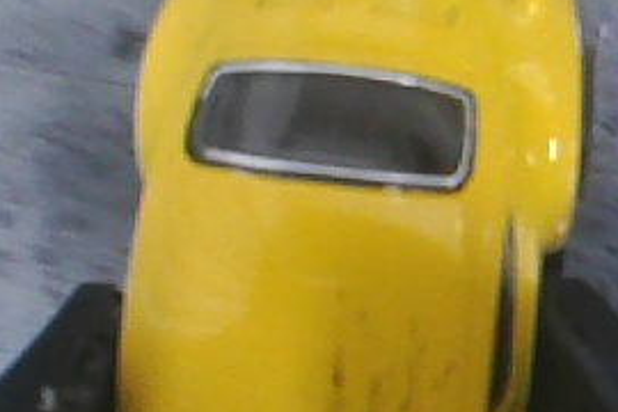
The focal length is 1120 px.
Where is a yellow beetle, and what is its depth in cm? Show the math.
Position in the image: (360, 113)
Edges: (130, 273), (536, 300)
Size in pixels = √((536 − 130)² + (300 − 273)²) = 407 px
Actual size ≈ 3.6 cm
Depth = focal length × actual size ÷ size in pixels = 1120 × 3.6 ÷ 407 = 9.9 cm
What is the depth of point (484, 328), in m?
0.09
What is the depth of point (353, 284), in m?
0.09
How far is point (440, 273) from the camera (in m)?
0.09
